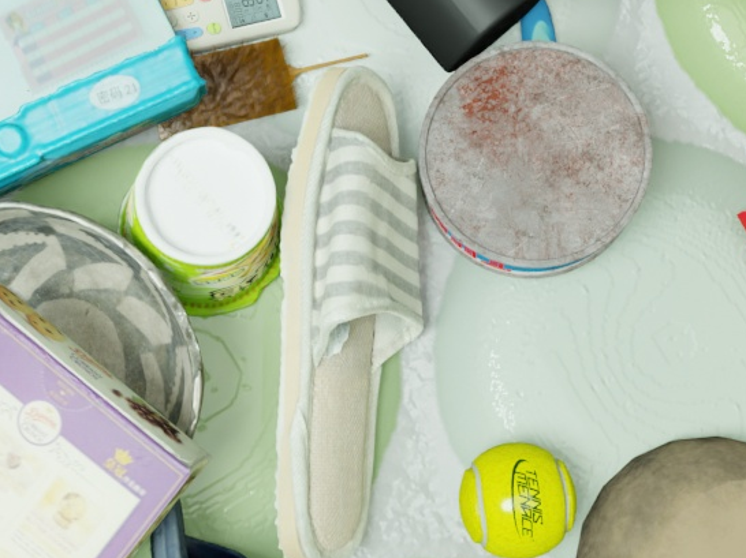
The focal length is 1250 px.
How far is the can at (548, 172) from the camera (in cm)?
72.0
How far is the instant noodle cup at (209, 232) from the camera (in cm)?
67.2
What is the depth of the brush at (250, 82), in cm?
72.6
